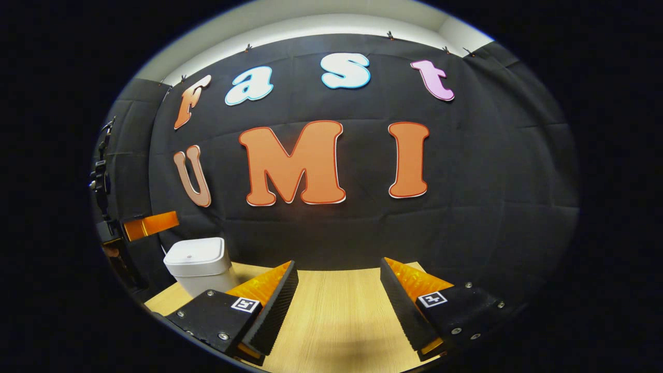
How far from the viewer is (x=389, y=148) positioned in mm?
513

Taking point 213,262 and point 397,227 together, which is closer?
point 213,262

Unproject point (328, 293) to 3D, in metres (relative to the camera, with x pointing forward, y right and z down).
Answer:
(0.518, -0.014, 0.435)

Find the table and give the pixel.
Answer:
[336, 321]

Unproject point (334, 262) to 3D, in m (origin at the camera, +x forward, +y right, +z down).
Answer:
(0.631, 0.012, 0.333)

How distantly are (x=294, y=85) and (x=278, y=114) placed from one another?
133mm

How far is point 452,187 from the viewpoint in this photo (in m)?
0.52

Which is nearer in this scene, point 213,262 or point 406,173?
point 213,262

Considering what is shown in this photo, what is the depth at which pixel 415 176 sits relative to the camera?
20.81 inches

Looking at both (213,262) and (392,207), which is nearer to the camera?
(213,262)

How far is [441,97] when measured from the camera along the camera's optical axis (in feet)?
1.46

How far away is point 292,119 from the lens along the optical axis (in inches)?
19.74

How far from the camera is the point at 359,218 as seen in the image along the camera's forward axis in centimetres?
57.4

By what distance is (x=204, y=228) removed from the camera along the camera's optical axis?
571 mm

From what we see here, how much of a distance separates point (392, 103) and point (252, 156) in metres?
0.53

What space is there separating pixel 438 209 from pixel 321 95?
2.086 ft

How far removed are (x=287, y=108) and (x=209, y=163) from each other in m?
0.38

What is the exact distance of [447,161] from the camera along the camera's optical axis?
503mm
